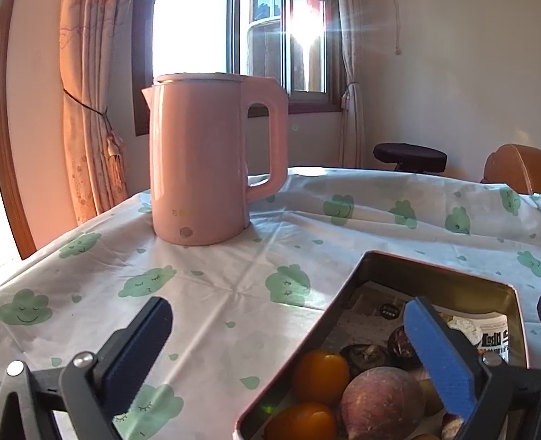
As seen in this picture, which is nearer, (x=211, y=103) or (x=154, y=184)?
(x=211, y=103)

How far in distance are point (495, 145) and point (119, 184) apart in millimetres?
2624

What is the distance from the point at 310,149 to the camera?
6.432ft

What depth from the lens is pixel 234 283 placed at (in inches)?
10.87

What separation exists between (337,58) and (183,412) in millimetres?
2453

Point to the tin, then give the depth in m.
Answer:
(448, 272), 0.204 m

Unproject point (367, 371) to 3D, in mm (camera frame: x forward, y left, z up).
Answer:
(129, -51, -82)

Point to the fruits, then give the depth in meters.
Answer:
[380, 405], 0.107 meters

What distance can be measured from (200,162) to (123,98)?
30.39 inches

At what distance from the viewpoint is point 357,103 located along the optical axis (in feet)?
7.00

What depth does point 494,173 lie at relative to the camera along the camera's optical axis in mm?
1446

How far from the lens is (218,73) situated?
29.1cm

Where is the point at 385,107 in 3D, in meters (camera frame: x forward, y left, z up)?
(2.248, -1.024, 1.019)

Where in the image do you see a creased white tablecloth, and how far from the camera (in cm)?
[250, 301], 25.0 cm

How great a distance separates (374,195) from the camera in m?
0.40

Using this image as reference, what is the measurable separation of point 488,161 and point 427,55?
106.4cm

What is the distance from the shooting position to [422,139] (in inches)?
84.64

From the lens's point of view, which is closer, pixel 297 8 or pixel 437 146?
pixel 297 8

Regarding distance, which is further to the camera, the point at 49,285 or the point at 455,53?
the point at 455,53

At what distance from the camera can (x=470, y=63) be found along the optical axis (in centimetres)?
165.4
